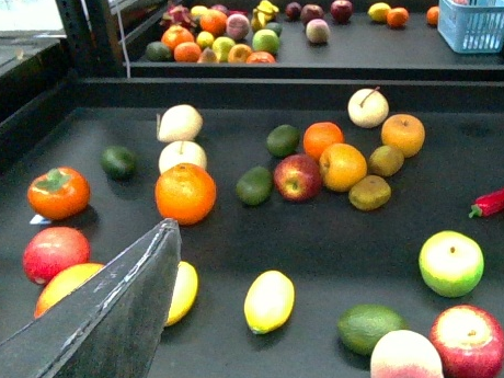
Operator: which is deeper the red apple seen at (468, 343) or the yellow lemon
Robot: The yellow lemon
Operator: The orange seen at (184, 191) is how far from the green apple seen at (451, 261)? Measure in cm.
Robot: About 39.9 cm
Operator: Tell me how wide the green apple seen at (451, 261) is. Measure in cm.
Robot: About 8.3 cm
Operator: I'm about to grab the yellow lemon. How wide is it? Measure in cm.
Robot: About 6.1 cm
